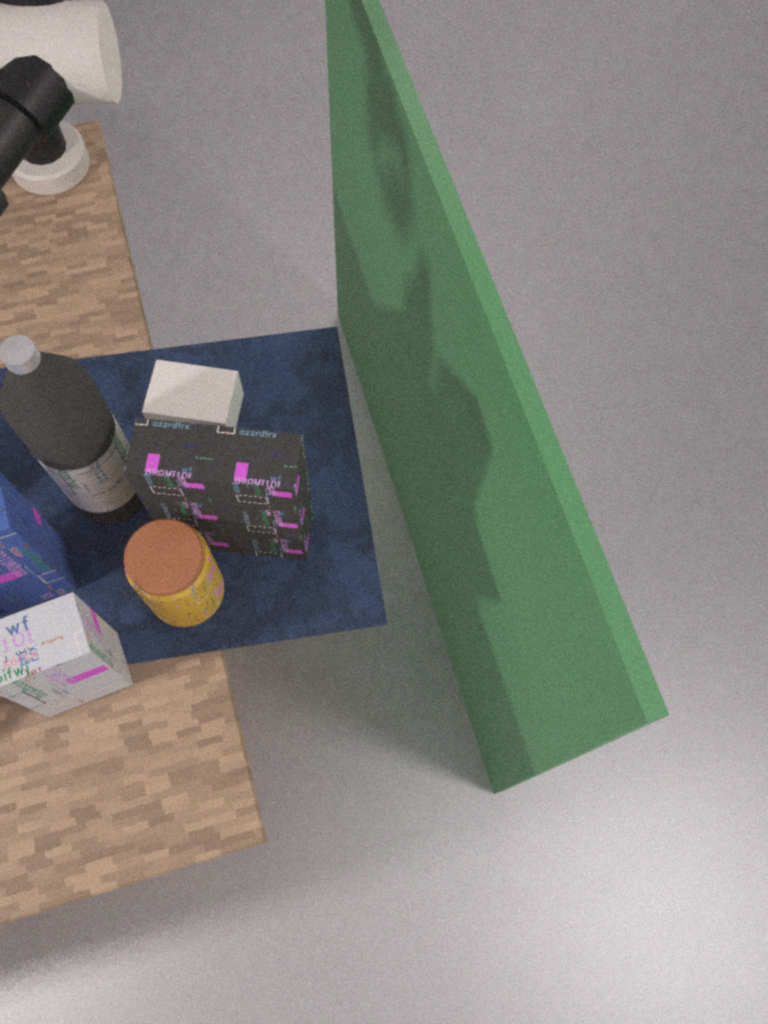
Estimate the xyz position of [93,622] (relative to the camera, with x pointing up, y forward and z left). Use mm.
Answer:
(-110, 872, 288)

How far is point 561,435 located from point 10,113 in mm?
1270

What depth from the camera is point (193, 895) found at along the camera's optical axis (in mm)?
1468

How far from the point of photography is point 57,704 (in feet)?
3.004

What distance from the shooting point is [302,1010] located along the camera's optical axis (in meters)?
1.411

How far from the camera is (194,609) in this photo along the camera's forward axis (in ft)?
3.064

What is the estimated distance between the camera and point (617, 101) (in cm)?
213.8

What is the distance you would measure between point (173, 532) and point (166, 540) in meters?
0.011

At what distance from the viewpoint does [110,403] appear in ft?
3.564

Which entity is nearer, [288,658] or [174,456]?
[174,456]

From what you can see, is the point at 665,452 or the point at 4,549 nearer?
the point at 4,549

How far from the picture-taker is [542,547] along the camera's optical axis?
2.871 ft

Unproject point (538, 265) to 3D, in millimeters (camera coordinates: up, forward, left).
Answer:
(549, 1955, -344)

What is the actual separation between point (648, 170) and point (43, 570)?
1734 mm

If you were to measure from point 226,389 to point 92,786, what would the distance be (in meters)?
0.463

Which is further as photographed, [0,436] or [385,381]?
[385,381]

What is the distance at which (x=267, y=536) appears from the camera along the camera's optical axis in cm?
95.3
